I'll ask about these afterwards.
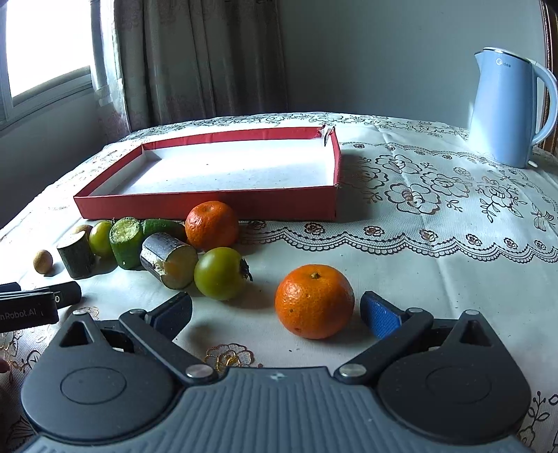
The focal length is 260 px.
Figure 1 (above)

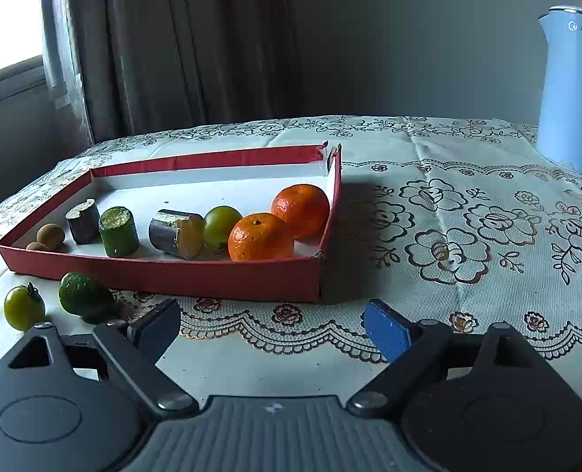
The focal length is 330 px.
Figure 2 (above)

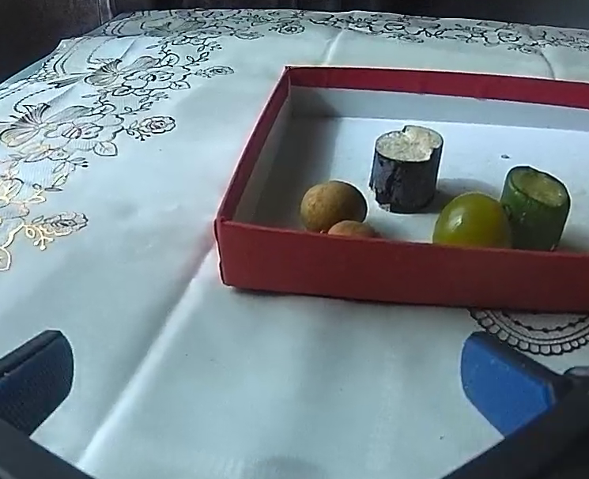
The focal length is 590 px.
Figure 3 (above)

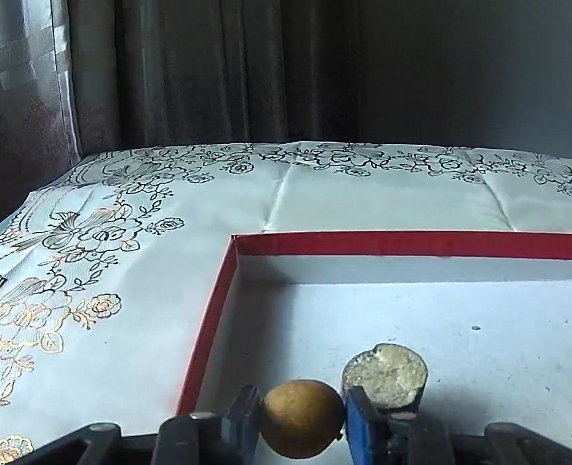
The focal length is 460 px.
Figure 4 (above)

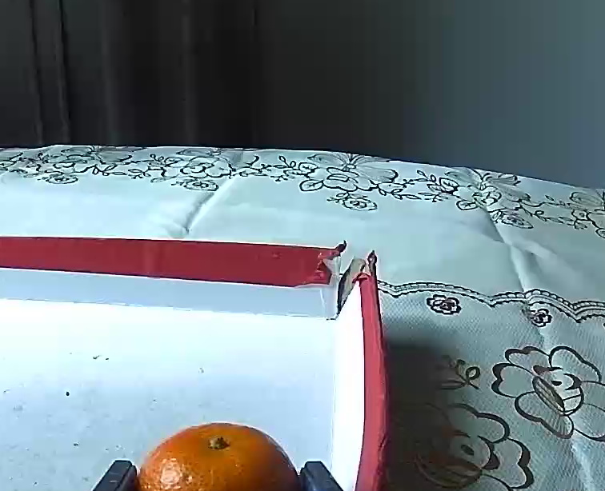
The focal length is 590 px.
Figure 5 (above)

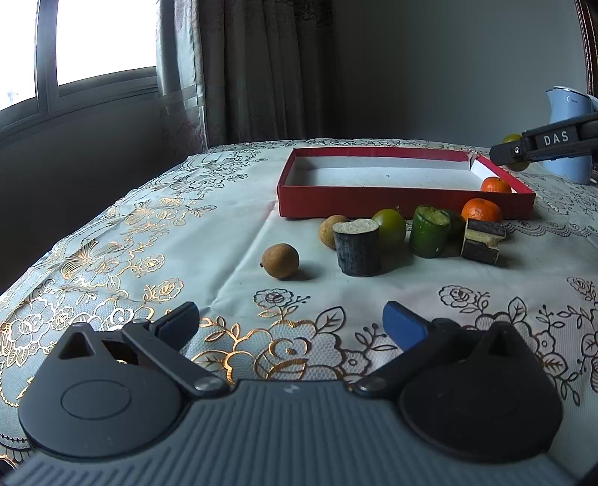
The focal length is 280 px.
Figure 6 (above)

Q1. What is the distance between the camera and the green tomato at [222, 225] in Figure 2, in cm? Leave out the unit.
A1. 23.9

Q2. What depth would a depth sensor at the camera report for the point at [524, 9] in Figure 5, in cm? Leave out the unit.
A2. 96.1

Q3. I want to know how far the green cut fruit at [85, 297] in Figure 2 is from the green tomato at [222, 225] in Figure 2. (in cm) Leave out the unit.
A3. 11.1

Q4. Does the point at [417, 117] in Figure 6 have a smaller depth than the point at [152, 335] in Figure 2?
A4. No.

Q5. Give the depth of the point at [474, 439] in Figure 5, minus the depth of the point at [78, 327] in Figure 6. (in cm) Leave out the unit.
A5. 14.0

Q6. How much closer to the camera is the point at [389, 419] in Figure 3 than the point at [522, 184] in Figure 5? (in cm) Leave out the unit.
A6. 33.3

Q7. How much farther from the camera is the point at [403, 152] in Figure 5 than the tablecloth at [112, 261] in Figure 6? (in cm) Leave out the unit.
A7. 92.9

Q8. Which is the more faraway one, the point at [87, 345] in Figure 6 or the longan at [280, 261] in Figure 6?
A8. longan at [280, 261] in Figure 6

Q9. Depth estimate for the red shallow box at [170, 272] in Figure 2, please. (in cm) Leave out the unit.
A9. 19.7

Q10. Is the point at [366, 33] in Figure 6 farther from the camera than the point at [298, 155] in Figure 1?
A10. Yes.

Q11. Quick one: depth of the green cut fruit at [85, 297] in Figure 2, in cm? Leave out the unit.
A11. 18.7

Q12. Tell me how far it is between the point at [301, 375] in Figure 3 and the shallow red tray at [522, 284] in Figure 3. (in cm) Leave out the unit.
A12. 9.4

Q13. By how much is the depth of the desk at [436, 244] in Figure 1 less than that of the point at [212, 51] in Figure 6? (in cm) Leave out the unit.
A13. 45.4

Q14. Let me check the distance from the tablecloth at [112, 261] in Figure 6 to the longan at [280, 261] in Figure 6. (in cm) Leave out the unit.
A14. 17.0

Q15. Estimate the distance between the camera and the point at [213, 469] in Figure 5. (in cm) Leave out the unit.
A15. 11.3

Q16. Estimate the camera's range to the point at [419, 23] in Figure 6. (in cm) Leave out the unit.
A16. 91.7

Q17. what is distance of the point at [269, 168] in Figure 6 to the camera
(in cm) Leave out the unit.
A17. 46.5

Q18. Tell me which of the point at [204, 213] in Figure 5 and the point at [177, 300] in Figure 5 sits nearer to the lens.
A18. point at [177, 300] in Figure 5

